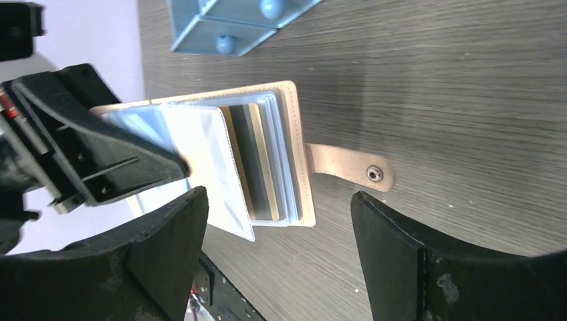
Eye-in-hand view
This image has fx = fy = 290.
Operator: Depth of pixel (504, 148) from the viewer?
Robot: 0.148 m
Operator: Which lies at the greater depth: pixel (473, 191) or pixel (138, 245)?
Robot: Pixel (473, 191)
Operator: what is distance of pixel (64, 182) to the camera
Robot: 0.214 m
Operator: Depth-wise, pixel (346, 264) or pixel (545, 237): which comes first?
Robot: Pixel (545, 237)
